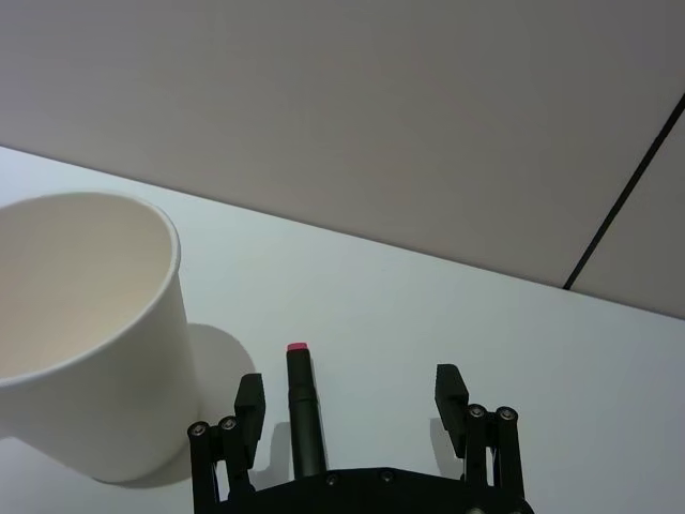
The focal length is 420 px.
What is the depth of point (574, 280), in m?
0.295
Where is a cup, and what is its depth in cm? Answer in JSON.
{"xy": [87, 322], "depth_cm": 20.1}
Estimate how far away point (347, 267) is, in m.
0.312
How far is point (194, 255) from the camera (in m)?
0.323
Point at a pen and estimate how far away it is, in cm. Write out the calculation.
Pixel: (304, 412)
Edges: (289, 411), (319, 408)
Span in the image = √((319 - 289)² + (411 - 408)²) = 30 px
Real span ≈ 1.6 cm
Depth = focal length · real span / span in the image = 420 · 1.6 / 30 = 22.4 cm
